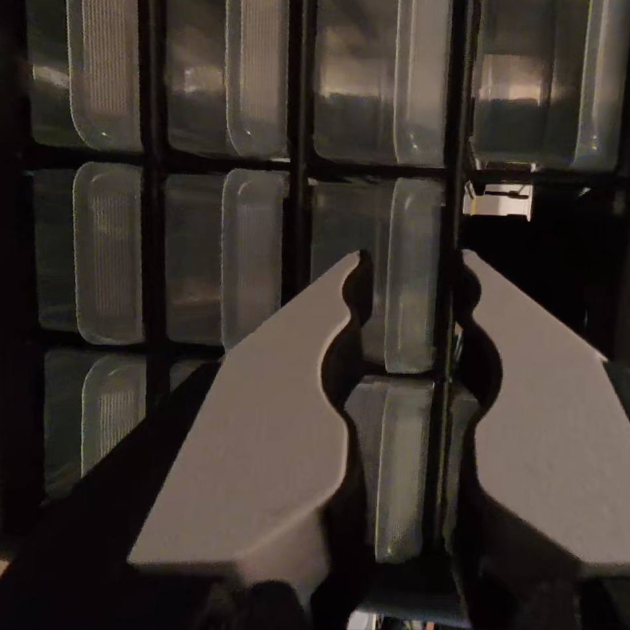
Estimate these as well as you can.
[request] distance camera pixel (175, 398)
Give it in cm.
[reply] 9
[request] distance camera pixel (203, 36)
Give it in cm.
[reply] 17
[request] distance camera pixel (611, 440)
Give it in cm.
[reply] 7
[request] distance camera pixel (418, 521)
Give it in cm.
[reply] 16
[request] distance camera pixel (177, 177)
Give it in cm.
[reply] 17
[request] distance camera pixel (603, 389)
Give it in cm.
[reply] 8
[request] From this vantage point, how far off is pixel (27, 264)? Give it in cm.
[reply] 19
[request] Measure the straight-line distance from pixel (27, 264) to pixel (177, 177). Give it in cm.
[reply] 6
